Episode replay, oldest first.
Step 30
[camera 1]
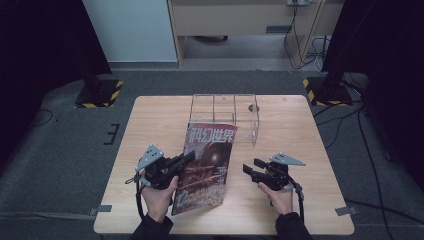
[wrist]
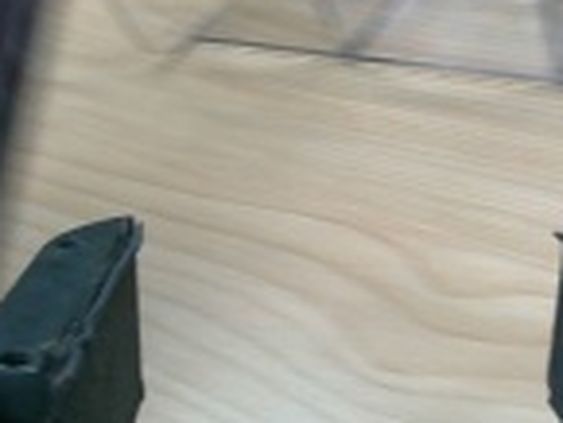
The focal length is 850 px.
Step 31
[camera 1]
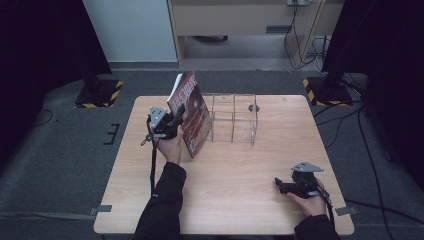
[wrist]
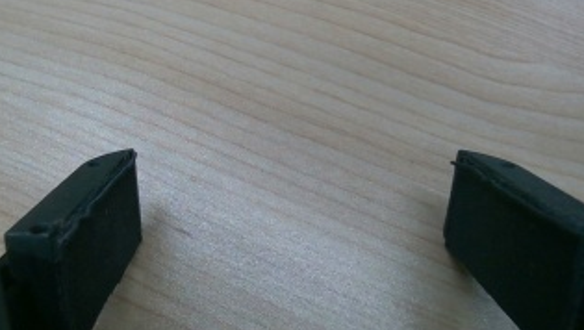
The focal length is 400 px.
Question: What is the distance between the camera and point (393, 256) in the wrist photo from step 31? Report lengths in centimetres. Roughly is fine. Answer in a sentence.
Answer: The estimated depth of point (393, 256) in the wrist photo from step 31 from the camera is 11 centimeters.

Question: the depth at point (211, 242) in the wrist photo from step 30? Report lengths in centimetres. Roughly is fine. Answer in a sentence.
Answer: The distance between the lens and point (211, 242) in the wrist photo from step 30 is 25 centimeters.

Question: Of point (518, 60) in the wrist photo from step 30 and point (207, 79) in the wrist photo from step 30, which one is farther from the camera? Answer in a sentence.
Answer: Out of point (207, 79) in the wrist photo from step 30 and point (518, 60) in the wrist photo from step 30, the one further from the camera is point (207, 79) in the wrist photo from step 30.

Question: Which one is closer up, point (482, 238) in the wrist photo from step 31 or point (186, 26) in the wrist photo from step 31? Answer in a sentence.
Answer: Of point (482, 238) in the wrist photo from step 31 and point (186, 26) in the wrist photo from step 31, the one in front from the camera's view is point (482, 238) in the wrist photo from step 31.

